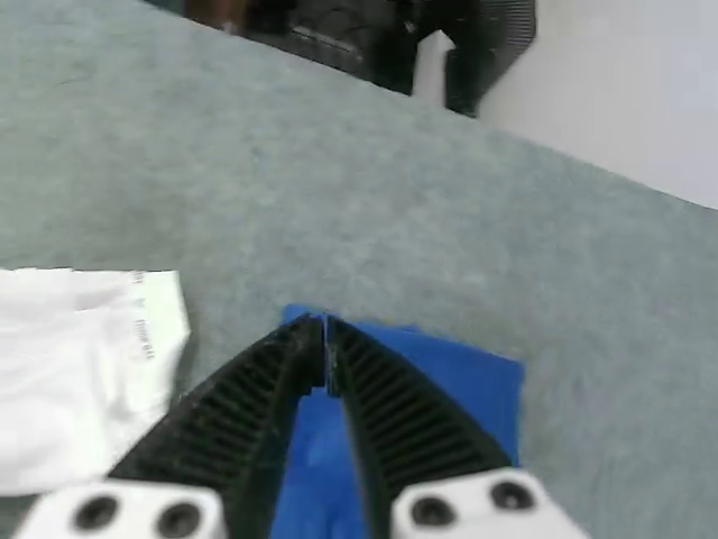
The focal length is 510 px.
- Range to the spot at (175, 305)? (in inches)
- approx. 12.6 inches
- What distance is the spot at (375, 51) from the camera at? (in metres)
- approx. 1.202 metres
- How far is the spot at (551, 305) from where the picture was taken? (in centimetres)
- approx. 40.8 centimetres
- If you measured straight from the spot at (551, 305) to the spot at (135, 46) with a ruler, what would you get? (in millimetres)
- approx. 373 millimetres
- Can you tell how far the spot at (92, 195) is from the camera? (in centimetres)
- approx. 33.1 centimetres
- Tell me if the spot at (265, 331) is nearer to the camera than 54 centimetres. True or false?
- true
